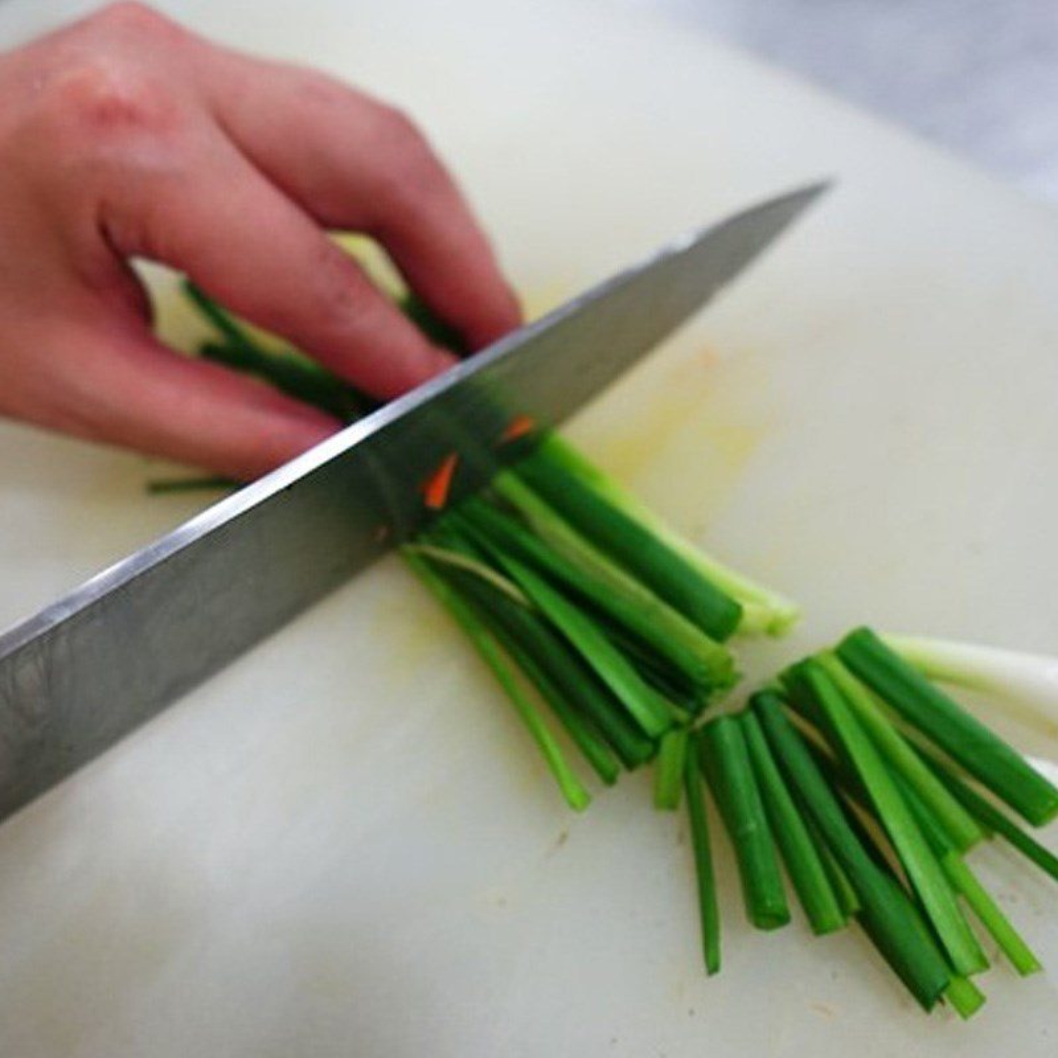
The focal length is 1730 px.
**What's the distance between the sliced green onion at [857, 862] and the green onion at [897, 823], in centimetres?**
0.8 centimetres

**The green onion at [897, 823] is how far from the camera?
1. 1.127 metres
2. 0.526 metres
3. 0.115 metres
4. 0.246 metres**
4. 0.246 metres

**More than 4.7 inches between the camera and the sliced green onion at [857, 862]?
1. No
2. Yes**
2. Yes

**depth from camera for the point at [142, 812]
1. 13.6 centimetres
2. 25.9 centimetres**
2. 25.9 centimetres

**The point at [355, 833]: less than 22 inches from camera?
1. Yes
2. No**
1. Yes

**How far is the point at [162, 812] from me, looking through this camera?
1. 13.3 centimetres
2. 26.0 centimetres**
2. 26.0 centimetres

